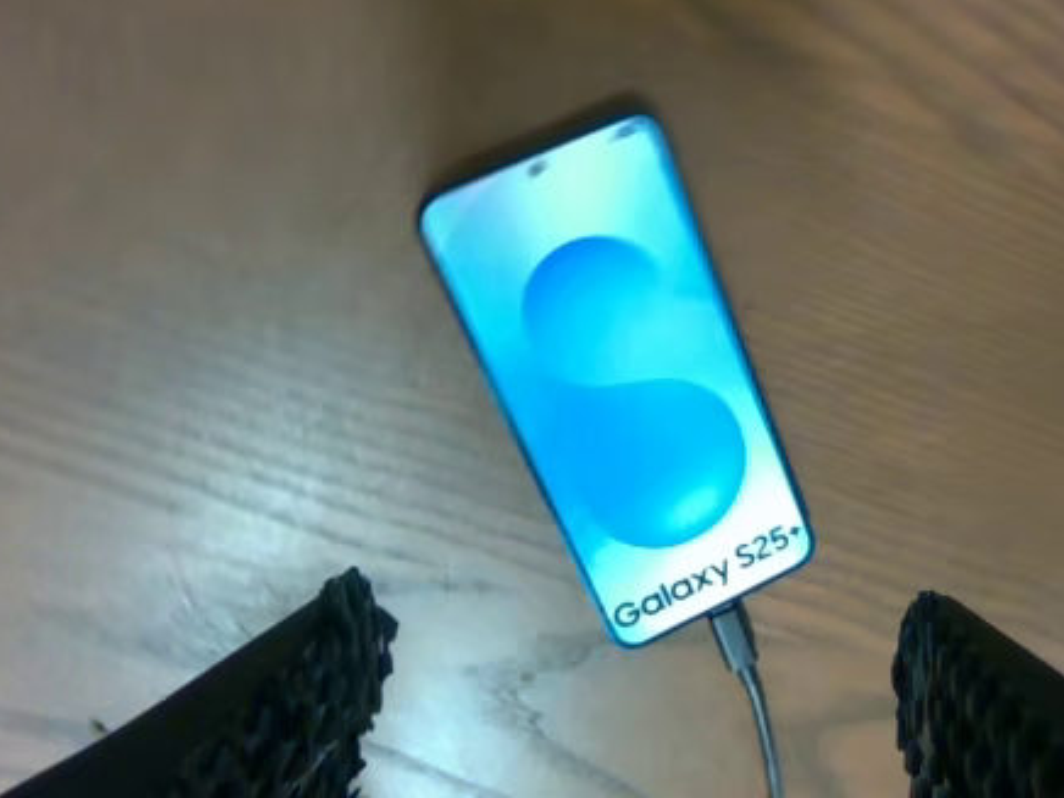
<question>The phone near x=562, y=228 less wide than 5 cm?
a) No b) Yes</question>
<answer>a</answer>
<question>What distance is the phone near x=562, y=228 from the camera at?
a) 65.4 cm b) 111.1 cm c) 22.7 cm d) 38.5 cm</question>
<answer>c</answer>
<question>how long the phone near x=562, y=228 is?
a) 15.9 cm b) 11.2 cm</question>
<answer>a</answer>
